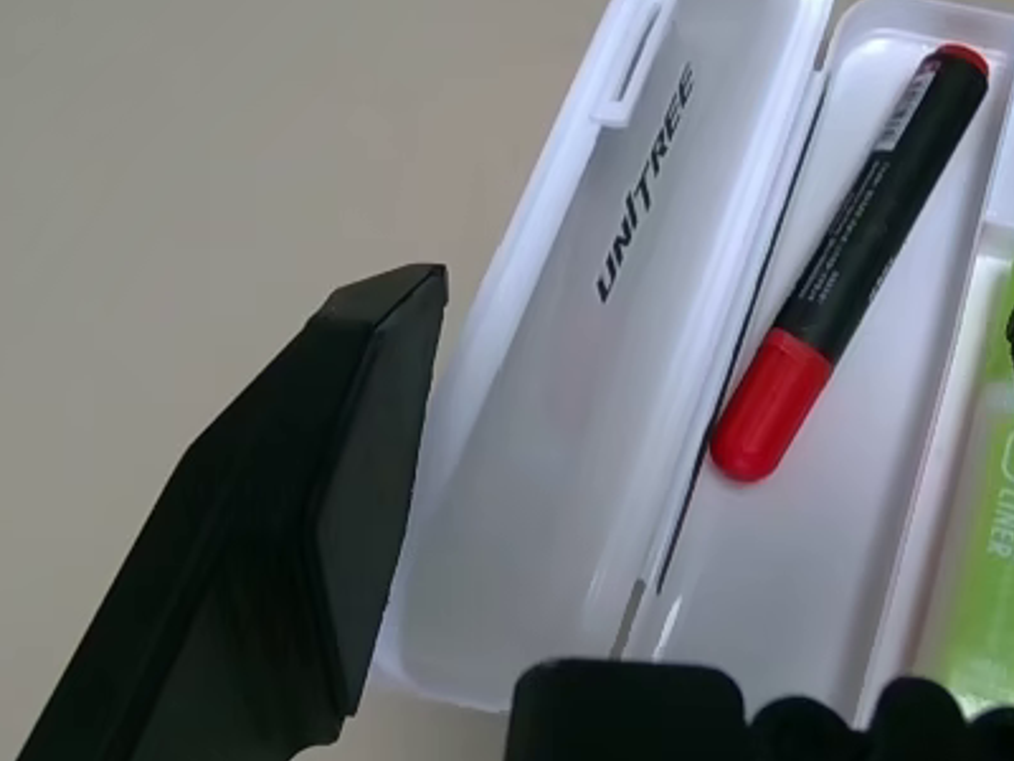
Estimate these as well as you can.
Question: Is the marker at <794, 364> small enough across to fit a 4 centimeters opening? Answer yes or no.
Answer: yes

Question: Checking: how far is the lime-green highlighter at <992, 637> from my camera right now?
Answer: approx. 20 centimeters

